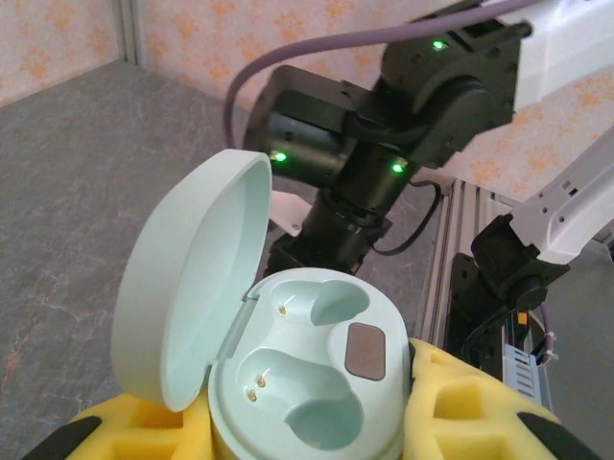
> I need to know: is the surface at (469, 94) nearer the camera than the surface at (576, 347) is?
Yes
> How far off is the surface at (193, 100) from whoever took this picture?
727mm
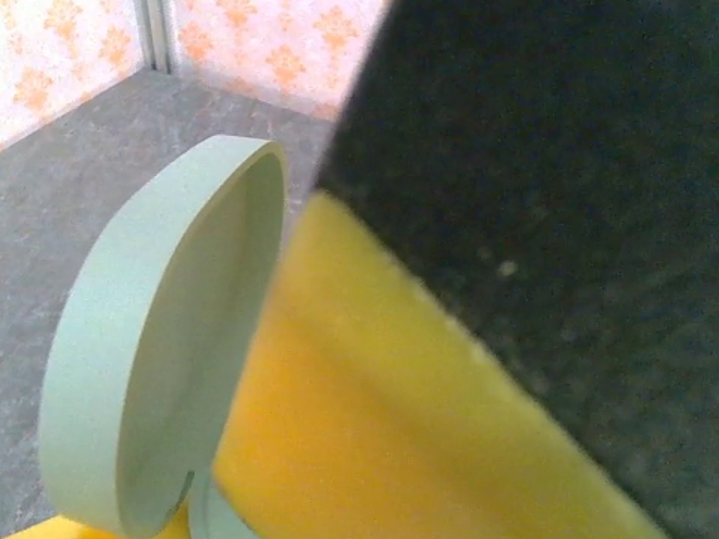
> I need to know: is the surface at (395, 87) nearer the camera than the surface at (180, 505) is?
Yes
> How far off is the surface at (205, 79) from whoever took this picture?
847mm
